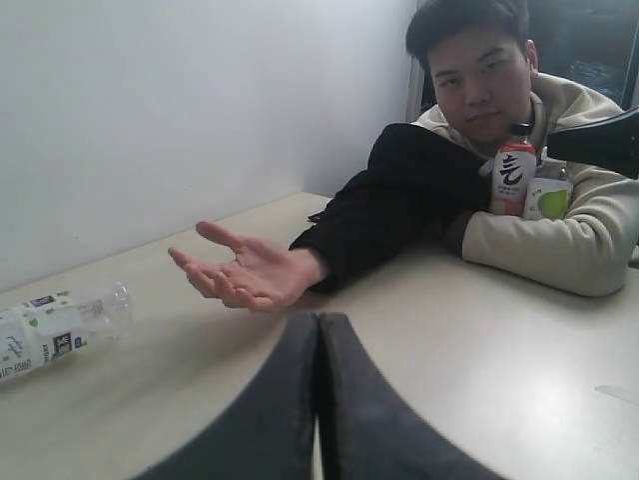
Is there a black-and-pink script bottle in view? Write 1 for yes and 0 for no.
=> 1
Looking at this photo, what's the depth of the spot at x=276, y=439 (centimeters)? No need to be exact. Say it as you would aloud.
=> seven centimetres
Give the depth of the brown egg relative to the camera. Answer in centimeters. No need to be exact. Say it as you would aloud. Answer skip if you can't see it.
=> skip
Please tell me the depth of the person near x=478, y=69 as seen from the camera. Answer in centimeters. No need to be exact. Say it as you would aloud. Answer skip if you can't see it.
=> seventy-three centimetres
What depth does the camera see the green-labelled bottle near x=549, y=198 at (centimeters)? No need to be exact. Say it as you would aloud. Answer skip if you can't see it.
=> seventy-five centimetres
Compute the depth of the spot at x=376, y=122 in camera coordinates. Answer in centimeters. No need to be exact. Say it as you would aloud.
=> one hundred thirty centimetres
